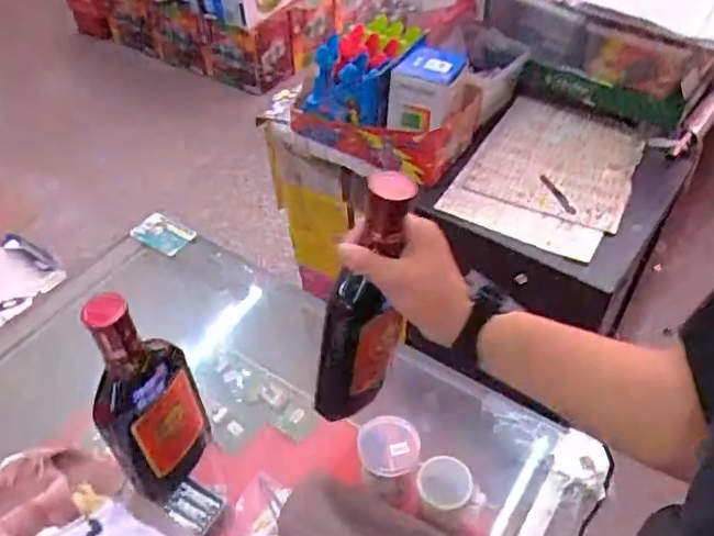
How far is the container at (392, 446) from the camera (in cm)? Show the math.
Edges: (357, 446), (420, 446)
Physical size ≈ 8.6 cm
Size in pixels = 420 - 357 = 63 px
Focal length ≈ 640 px
Depth = focal length · physical size / size in pixels = 640 · 8.6 / 63 = 87.4 cm
